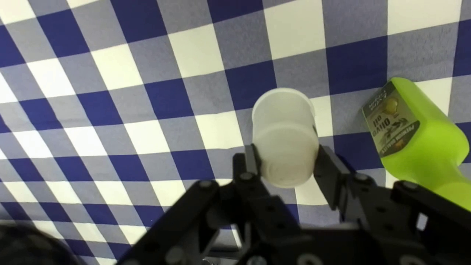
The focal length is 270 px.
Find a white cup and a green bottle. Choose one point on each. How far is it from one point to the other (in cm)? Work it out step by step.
White cup: pixel (285, 140), depth ≈ 14.8 cm
Green bottle: pixel (421, 142), depth ≈ 14.6 cm
Offset across the image ≈ 7.3 cm
Depth offset = 14.8 − 14.6 = 0.2 cm
Straight-line distance = √(offset across the image² + depth offset²) = √(7.3² + 0.2²) = 7.3 cm
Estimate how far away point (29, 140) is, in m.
0.356
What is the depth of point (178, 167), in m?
0.320
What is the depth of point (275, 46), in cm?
22.9
